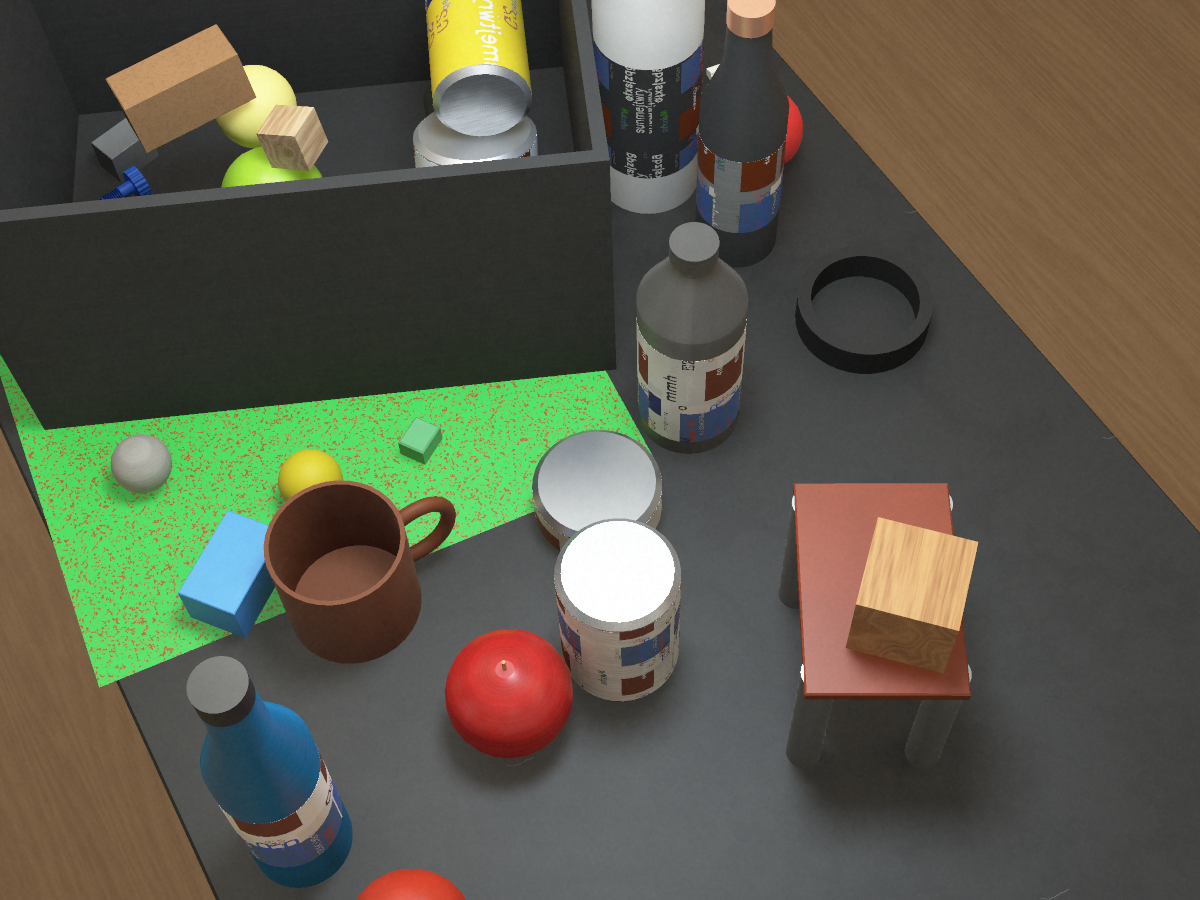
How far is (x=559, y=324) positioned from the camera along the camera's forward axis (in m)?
1.118

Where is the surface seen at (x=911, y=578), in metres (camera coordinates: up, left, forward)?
(-0.068, -0.166, 0.886)

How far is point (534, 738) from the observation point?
982 millimetres

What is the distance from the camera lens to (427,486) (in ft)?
3.694

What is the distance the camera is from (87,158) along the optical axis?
1.283 metres

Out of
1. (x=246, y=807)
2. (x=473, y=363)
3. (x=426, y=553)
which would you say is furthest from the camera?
(x=473, y=363)

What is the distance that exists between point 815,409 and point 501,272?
0.244m

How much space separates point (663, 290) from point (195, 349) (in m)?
0.317

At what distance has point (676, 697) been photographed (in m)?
1.042

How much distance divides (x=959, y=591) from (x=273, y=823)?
0.385m

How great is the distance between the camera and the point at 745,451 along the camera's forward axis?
1134 millimetres

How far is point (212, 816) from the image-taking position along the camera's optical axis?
1.010m

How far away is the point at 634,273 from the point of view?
1.216 m

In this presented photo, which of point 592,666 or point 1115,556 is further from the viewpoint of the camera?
point 1115,556

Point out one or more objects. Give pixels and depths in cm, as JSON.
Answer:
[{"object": "block", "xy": [912, 595], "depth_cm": 88.1}]

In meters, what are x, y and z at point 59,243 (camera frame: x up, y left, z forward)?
(0.123, 0.322, 0.993)

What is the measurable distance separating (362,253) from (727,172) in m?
0.262
